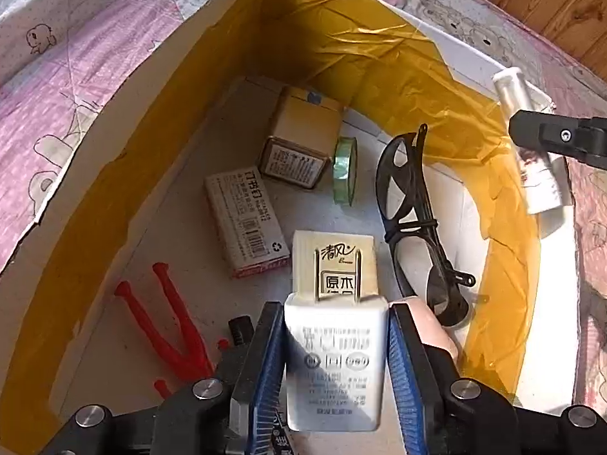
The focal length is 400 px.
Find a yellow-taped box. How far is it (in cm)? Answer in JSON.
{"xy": [308, 118], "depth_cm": 25.8}
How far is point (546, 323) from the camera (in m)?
0.181
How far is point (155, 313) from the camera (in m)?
0.207
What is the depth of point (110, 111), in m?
0.136
